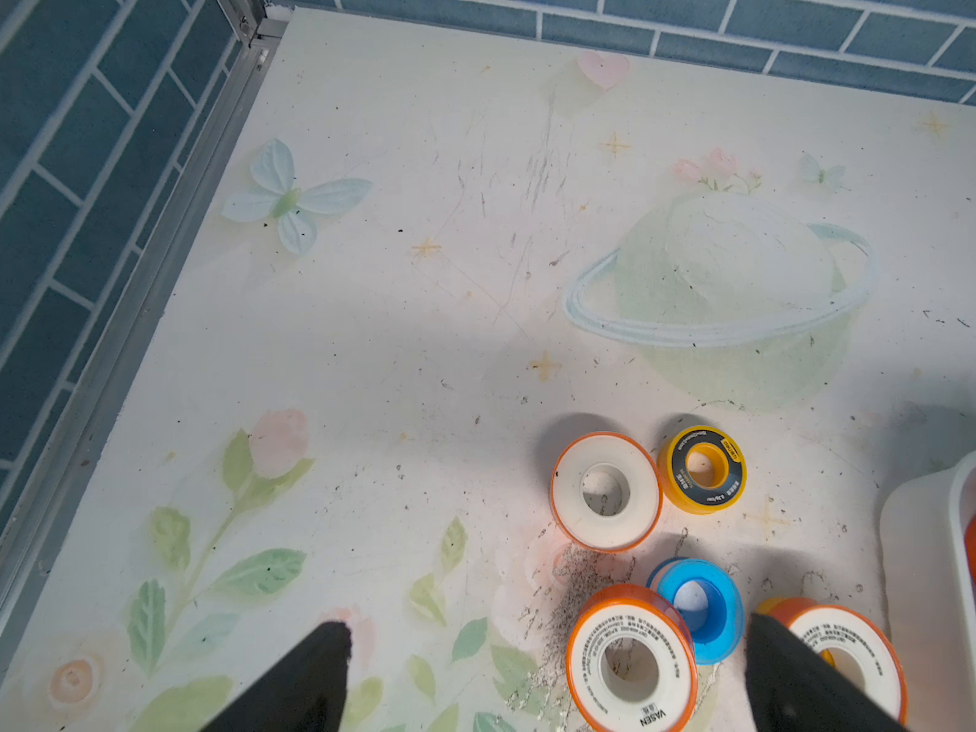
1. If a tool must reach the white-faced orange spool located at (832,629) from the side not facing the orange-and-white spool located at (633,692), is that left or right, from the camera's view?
Right
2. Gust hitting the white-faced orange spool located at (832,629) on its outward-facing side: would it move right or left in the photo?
Left
